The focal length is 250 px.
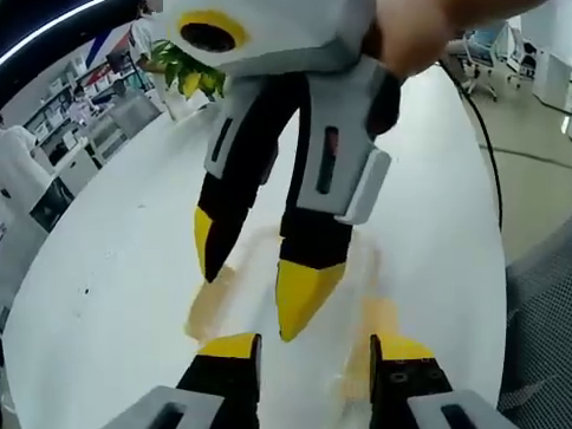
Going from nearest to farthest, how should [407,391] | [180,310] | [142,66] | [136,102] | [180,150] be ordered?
[407,391] → [180,310] → [180,150] → [142,66] → [136,102]

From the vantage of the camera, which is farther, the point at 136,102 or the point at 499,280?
the point at 136,102

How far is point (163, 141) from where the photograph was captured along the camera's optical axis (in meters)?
0.709

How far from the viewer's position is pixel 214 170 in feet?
0.456

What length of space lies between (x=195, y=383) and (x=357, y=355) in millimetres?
162

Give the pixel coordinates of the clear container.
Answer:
(298, 400)

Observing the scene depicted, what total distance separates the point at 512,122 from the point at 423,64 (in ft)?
8.485

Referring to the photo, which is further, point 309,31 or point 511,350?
point 511,350

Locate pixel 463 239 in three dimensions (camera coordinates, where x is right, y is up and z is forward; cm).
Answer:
(19.1, -2.7, 22.1)

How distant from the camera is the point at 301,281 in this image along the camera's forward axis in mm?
103

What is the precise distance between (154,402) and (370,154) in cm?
10.9

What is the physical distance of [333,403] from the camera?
15.9 centimetres

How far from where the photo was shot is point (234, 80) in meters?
0.132

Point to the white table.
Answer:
(97, 281)

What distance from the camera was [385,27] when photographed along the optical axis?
0.083 meters

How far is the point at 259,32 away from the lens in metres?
0.070

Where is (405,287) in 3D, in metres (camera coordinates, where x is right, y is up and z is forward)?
(0.112, -0.070, 0.210)

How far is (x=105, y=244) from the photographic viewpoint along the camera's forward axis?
420 mm

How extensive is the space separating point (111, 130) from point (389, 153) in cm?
305.7
